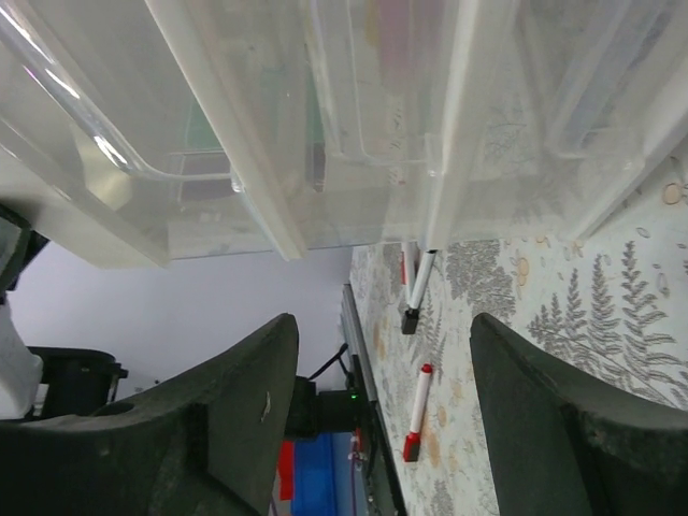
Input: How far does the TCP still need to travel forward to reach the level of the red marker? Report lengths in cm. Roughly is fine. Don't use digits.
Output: Seven centimetres
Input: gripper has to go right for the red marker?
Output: Yes
